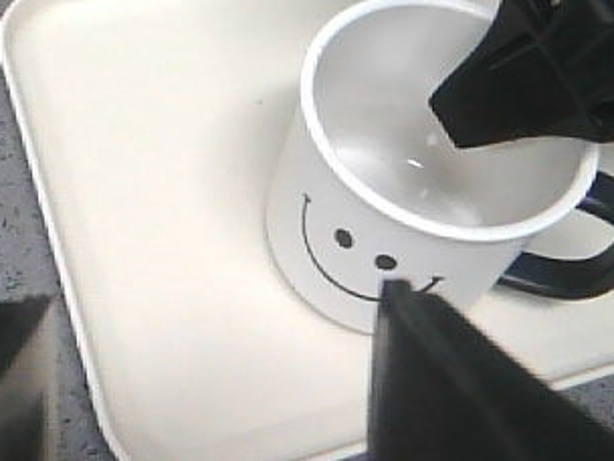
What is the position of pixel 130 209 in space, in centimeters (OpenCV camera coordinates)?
(-6.6, -0.8, 36.5)

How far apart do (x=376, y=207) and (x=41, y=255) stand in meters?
0.13

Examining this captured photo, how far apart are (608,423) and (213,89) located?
0.19m

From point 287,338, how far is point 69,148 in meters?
0.11

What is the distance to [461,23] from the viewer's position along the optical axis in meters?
0.34

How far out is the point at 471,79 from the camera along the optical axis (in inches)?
12.15

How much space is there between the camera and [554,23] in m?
0.27

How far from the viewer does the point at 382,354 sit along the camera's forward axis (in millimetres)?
118

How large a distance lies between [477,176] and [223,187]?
0.10 m

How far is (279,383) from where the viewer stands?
346 millimetres

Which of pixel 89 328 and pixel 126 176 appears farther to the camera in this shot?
pixel 126 176

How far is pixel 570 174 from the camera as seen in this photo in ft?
1.03

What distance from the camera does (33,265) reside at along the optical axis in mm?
348

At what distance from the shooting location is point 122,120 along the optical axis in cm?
38.3

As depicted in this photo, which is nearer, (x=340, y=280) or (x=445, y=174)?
(x=340, y=280)

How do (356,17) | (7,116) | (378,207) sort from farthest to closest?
(7,116) → (356,17) → (378,207)

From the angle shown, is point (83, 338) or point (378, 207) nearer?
point (378, 207)

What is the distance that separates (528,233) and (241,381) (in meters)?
0.11

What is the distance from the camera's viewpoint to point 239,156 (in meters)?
0.39

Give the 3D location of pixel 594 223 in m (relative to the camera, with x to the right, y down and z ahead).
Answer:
(0.113, -0.004, 0.408)

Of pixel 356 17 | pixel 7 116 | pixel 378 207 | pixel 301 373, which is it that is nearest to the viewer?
pixel 378 207

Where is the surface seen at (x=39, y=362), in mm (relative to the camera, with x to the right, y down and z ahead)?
(-30, 15, 109)

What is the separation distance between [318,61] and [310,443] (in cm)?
12.6
